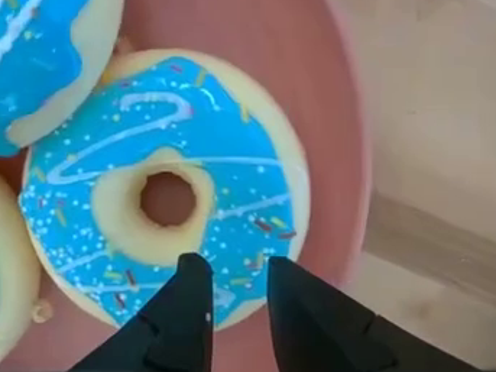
Does the pink plate at (311,60) lie on the left-hand or right-hand side of the gripper?
a. left
b. right
=> b
What vertical jog, in the end effector's frame, puts the fingertips in line with the pink plate at (311,60)?
a. 44mm up
b. 44mm down
=> a
How much more must the gripper move forward for its fingers to be level with the pink plate at (311,60)?
a. 40mm
b. 79mm
c. 20mm
d. 157mm
=> a
